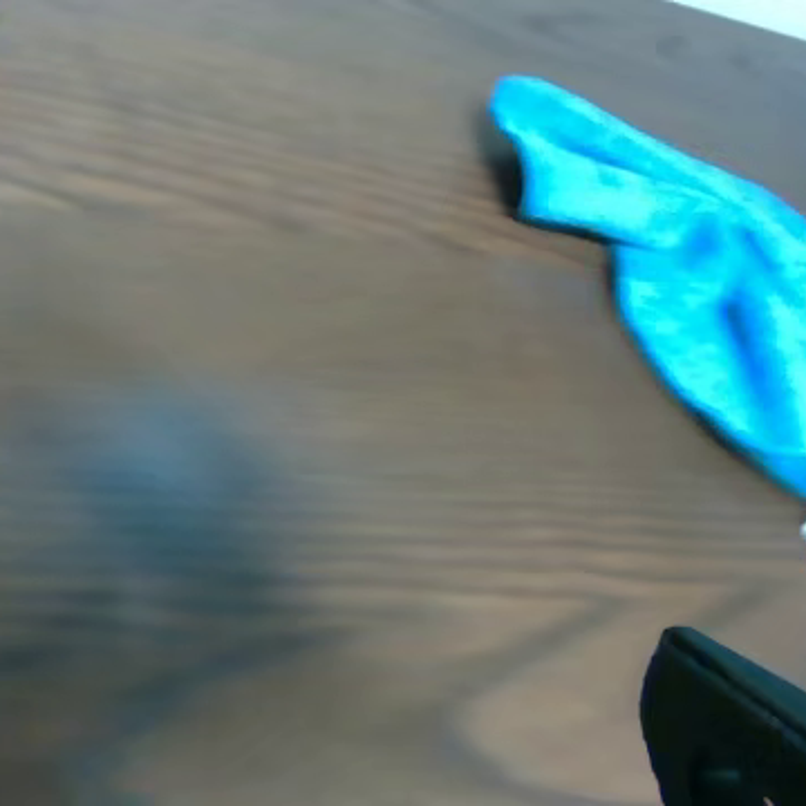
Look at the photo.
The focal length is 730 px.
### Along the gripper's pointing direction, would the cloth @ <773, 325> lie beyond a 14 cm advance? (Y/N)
Y

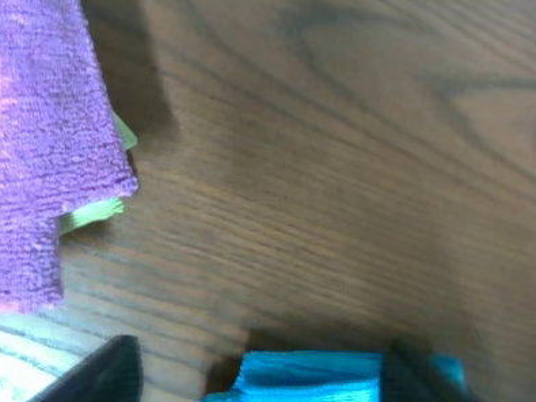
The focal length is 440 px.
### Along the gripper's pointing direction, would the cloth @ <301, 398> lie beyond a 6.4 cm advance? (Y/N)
Y

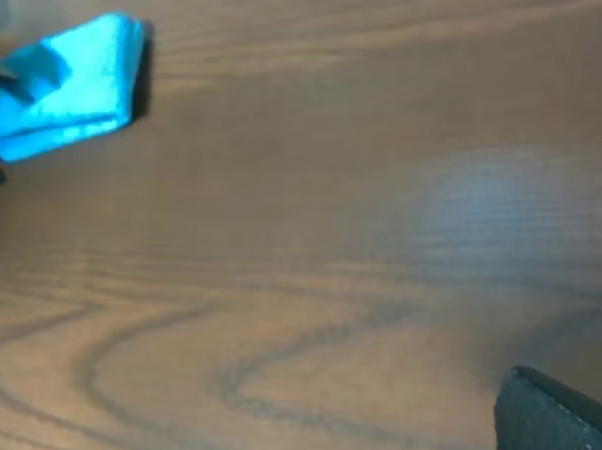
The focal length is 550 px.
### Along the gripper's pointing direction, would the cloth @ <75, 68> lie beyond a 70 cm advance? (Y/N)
N

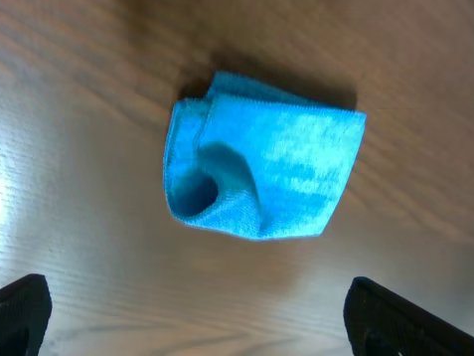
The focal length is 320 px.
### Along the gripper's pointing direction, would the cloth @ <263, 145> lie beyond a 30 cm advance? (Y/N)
N

